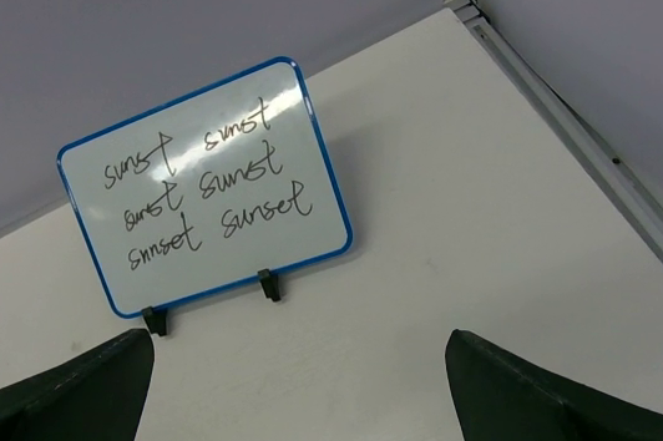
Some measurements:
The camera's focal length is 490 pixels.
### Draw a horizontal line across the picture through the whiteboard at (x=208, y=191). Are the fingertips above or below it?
Below.

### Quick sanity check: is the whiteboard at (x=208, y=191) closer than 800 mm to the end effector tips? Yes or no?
Yes.

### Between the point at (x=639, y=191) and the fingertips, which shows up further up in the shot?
The point at (x=639, y=191).

